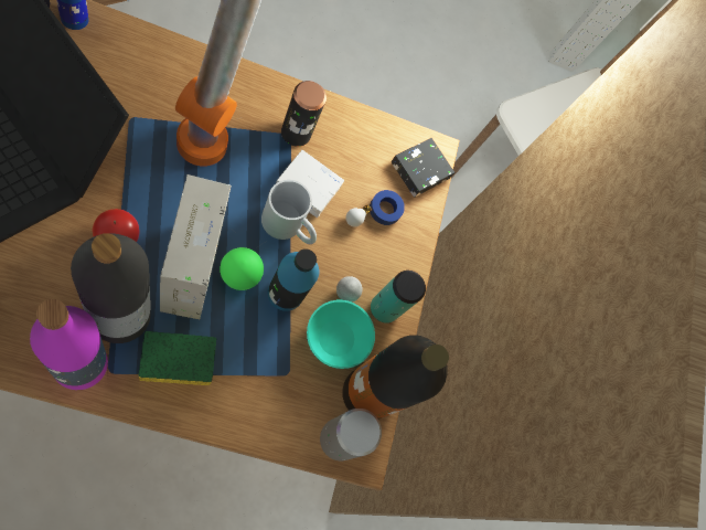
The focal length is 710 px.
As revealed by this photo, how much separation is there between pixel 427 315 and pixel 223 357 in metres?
0.634

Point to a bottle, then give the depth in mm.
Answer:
[397, 377], 908 mm

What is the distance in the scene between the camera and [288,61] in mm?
2355

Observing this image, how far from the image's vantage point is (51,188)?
1113mm

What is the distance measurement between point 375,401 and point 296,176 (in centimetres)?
41.4

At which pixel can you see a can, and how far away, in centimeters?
[303,113], 114.2 centimeters

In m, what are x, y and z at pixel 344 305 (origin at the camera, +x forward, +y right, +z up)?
(1.156, -0.013, -0.065)

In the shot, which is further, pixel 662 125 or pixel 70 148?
pixel 70 148

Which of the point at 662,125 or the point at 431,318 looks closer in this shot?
the point at 662,125

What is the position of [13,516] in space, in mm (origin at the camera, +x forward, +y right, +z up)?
(1767, -818, -606)

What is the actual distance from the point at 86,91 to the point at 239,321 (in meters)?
0.401

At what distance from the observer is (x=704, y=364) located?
680 millimetres

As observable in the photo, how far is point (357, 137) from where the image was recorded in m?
1.291

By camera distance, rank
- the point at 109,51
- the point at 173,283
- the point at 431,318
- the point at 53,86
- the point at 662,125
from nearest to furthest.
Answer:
the point at 662,125
the point at 173,283
the point at 53,86
the point at 109,51
the point at 431,318

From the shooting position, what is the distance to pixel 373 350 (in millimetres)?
1173

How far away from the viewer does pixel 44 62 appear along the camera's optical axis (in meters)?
1.050

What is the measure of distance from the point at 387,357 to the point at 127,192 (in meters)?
0.517

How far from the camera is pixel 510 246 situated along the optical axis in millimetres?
1249

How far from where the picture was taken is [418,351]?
890mm
